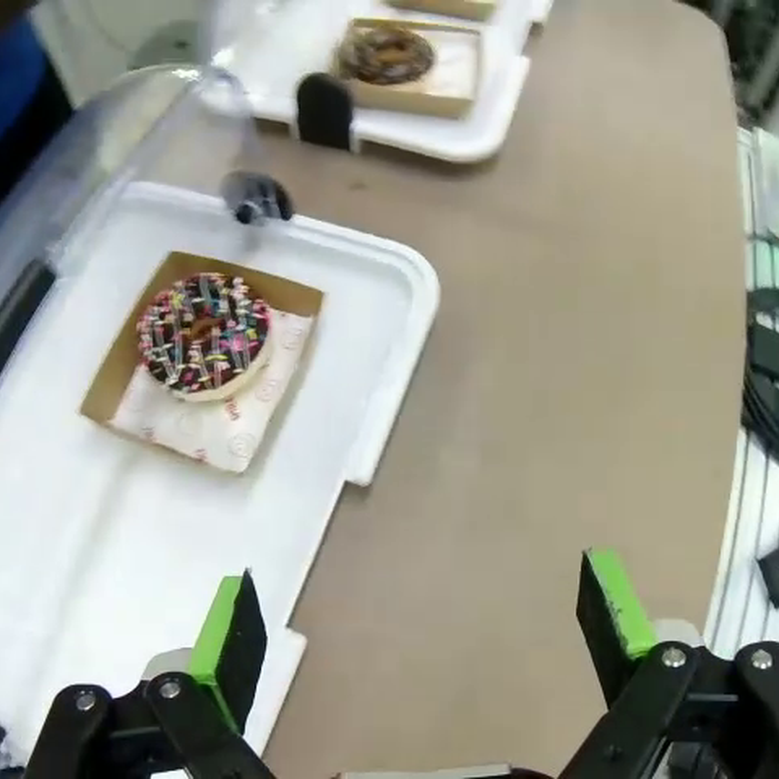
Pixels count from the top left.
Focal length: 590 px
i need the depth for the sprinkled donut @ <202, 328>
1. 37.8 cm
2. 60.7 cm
1. 37.8 cm
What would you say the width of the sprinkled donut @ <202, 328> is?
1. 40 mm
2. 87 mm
2. 87 mm
